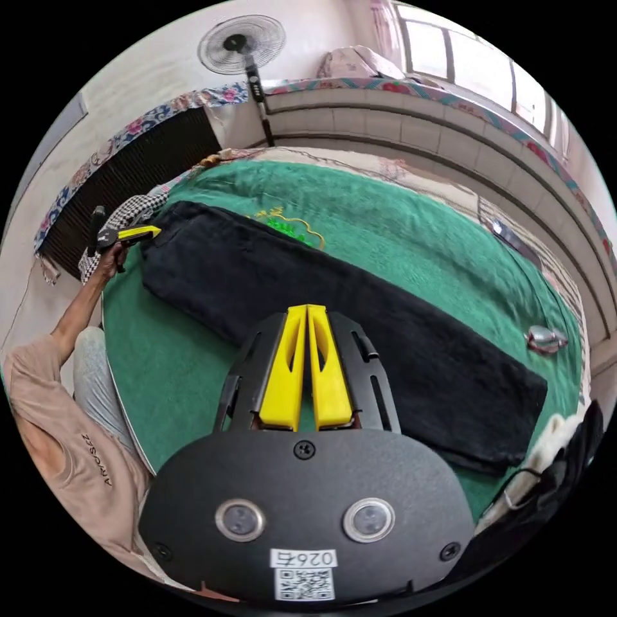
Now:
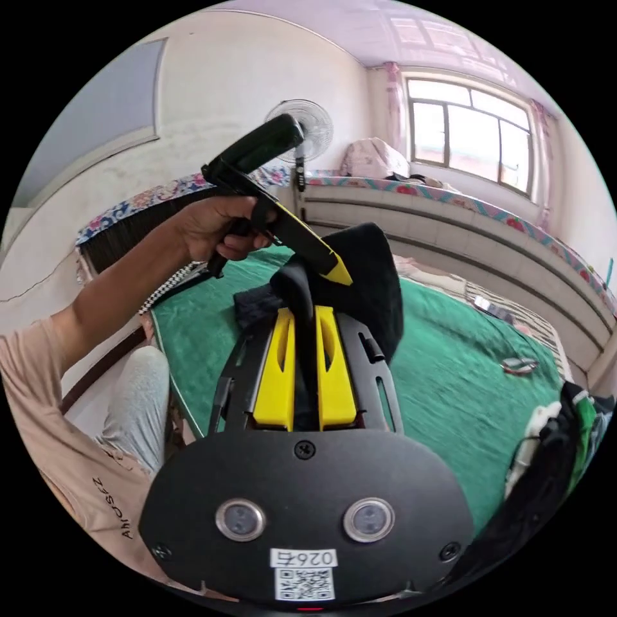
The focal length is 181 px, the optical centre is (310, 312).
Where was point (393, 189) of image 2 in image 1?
[377, 86]
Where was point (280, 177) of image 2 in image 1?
[235, 94]
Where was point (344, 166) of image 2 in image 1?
[321, 74]
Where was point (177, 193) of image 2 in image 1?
[113, 151]
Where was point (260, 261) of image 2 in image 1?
[202, 190]
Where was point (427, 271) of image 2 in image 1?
[423, 176]
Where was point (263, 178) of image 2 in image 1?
[213, 99]
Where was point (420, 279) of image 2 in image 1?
[411, 184]
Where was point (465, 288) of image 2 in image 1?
[478, 206]
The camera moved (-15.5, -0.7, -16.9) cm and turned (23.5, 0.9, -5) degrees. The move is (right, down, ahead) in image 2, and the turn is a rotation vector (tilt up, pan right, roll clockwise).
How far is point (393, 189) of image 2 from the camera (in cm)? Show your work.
In image 1: (377, 86)
Lens distortion: too large to triangulate
Estimated depth ≈ 106.1 cm
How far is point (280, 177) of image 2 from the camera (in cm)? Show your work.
In image 1: (235, 94)
Lens distortion: too large to triangulate
Estimated depth ≈ 132.5 cm
